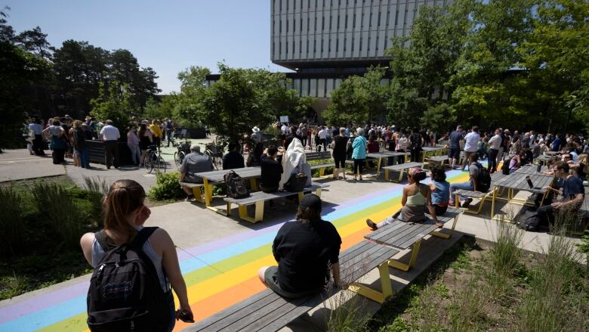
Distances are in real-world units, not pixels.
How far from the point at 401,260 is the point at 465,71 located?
2470cm

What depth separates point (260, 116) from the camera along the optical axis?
10539 mm

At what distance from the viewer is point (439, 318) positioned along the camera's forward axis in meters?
2.58

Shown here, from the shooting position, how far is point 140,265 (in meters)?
1.72

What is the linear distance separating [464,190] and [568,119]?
2037cm

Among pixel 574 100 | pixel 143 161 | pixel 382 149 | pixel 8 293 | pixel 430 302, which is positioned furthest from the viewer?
pixel 382 149

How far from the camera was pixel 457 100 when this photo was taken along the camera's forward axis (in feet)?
86.4

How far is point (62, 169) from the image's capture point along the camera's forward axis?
37.5 ft

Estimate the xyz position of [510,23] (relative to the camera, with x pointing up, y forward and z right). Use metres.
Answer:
(11.19, 24.08, 16.99)

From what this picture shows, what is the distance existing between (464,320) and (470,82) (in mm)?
26790

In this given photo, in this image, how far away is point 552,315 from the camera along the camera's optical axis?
104 inches

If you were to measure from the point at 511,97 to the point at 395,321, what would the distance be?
26.3 m

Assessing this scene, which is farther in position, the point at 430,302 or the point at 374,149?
the point at 374,149

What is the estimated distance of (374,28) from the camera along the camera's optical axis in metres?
47.4

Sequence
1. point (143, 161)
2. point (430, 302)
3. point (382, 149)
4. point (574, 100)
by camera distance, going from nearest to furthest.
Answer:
point (430, 302)
point (574, 100)
point (143, 161)
point (382, 149)

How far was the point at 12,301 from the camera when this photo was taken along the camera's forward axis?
358 centimetres

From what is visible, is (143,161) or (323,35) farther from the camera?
(323,35)

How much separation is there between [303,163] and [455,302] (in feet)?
15.9

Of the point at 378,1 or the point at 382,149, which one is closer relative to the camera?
the point at 382,149

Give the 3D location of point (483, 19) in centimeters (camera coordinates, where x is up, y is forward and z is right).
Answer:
(1199, 2500, 1548)

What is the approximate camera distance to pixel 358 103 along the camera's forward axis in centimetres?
2573

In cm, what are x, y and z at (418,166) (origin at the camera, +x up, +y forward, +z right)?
(-3, 1213, 493)

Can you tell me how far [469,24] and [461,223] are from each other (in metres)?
26.1
